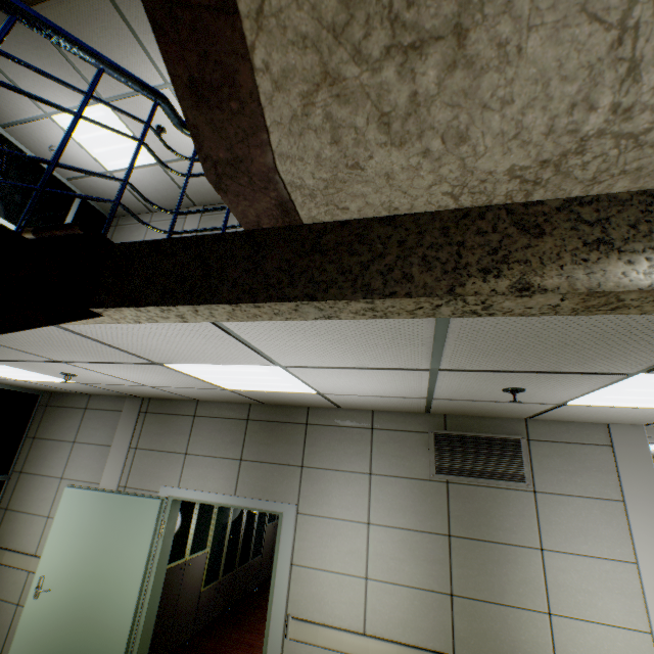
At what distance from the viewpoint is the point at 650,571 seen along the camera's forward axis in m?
2.81

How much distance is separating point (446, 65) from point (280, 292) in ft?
2.31

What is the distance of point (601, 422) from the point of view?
326 cm

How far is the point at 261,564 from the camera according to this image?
693cm

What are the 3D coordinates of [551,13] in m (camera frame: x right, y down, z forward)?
(0.44, -0.61, 0.64)

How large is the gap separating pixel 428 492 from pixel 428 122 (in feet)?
11.8

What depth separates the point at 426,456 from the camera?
3.60 m

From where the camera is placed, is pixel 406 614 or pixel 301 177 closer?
pixel 301 177

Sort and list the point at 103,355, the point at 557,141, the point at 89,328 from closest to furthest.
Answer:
1. the point at 557,141
2. the point at 89,328
3. the point at 103,355

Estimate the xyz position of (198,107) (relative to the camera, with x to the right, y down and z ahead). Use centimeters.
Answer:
(-34, -58, 87)

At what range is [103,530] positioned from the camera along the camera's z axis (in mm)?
4051

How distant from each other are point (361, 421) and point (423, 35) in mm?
3668

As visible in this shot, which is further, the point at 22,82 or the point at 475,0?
the point at 22,82

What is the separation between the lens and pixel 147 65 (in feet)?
12.5

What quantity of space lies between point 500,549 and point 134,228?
743 cm

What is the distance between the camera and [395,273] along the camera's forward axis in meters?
0.98

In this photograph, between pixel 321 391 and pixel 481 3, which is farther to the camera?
pixel 321 391

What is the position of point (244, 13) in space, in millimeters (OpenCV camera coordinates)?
(-184, -702, 733)

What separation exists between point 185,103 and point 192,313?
2.12 feet

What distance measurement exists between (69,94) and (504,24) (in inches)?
223

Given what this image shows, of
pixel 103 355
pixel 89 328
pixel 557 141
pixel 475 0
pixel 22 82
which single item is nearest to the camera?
pixel 475 0

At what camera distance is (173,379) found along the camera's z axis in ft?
10.2

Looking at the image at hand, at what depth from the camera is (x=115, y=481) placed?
4.40m
